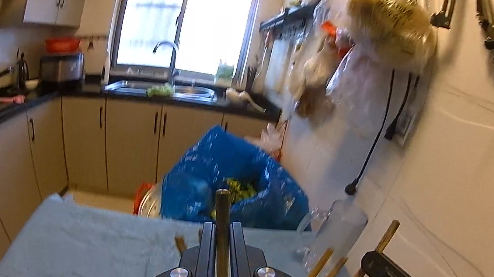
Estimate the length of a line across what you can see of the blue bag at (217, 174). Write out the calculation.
Real size ≈ 40.7 cm
Opposite edges: (171, 170), (296, 182)
Apparent size = √((296 − 171)² + (182 − 170)²) = 126 px
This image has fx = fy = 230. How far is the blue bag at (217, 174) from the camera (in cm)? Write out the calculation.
Depth = focal length × real size ÷ apparent size = 230 × 40.7 ÷ 126 = 74.3 cm
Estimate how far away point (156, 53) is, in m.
1.732
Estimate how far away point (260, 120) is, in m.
1.360
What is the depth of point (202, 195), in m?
0.707
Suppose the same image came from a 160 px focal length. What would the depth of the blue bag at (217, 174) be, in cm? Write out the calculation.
Depth = focal length × real size ÷ apparent size = 160 × 40.7 ÷ 126 = 51.7 cm
